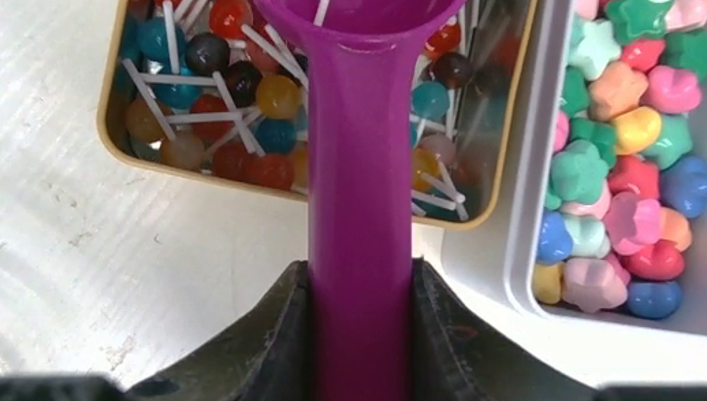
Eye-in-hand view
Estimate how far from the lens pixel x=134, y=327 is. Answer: 20.4cm.
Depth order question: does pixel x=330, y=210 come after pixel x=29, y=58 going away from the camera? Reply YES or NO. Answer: NO.
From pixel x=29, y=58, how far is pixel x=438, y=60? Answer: 13.7cm.
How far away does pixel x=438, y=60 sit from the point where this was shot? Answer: 21.1cm.
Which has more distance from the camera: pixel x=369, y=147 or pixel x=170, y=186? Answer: Pixel x=170, y=186.
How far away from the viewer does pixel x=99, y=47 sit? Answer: 19.8cm.
